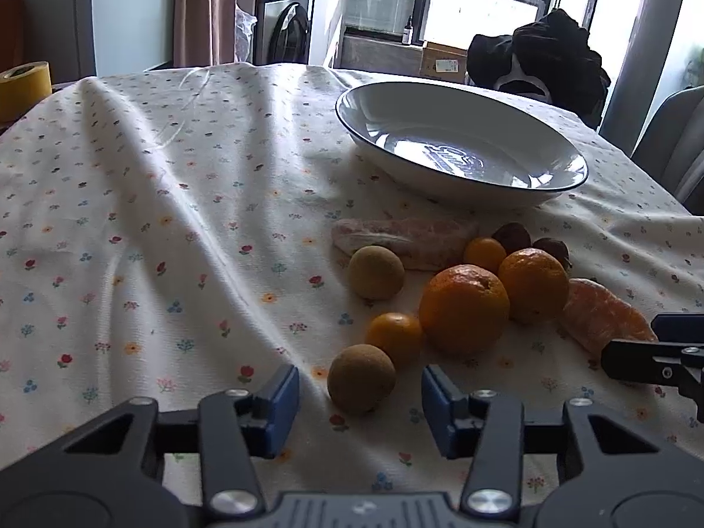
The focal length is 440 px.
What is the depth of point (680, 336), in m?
0.191
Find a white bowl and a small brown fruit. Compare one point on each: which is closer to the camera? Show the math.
White bowl: pixel (456, 144), depth ≈ 37.2 cm
Small brown fruit: pixel (361, 375), depth ≈ 16.0 cm
Depths: 16.0 < 37.2
Answer: small brown fruit
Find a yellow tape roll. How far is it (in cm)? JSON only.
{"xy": [16, 88], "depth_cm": 33.8}
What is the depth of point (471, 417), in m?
0.100
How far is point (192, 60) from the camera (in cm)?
109.1
